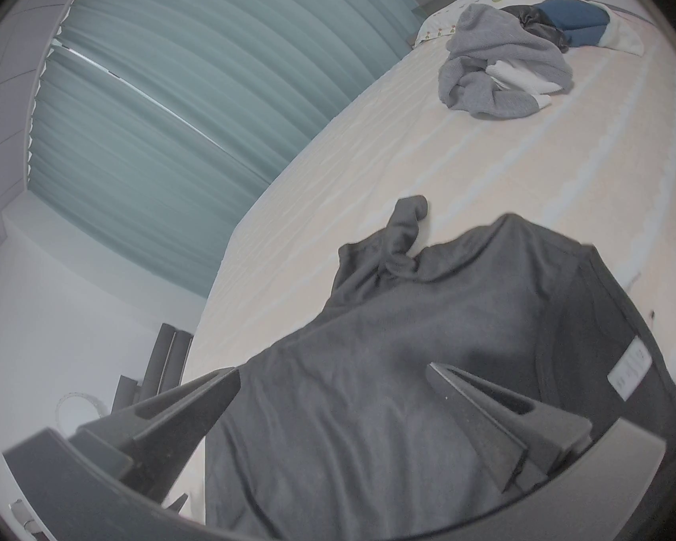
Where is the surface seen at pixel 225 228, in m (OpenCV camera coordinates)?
(-0.943, -0.355, 1.553)

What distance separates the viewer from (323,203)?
0.419 m

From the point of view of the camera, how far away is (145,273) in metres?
1.680

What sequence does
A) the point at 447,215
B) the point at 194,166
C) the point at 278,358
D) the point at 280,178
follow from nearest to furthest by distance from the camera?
the point at 447,215
the point at 278,358
the point at 280,178
the point at 194,166

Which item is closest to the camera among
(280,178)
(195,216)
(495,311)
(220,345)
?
(495,311)

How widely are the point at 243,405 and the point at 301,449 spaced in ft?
0.482

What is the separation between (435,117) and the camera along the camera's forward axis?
0.283 m

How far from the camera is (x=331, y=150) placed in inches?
23.25

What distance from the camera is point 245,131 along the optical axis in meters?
1.081

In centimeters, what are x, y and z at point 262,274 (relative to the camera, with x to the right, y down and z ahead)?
(-17.9, 1.0, 46.8)

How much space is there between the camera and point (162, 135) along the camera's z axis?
943 mm

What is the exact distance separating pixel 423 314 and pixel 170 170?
1.786 m

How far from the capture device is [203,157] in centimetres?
113.1

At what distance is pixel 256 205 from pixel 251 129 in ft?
1.730

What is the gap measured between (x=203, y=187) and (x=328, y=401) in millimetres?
1662

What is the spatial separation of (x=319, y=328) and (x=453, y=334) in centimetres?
14.2

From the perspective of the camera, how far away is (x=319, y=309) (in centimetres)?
26.0

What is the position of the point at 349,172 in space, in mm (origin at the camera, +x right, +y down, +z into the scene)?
(25, -206, 407)

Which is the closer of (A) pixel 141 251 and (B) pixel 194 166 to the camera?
(B) pixel 194 166

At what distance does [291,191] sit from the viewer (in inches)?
26.32

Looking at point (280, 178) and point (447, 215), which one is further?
point (280, 178)

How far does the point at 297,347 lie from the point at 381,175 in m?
0.286

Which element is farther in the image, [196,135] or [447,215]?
[196,135]
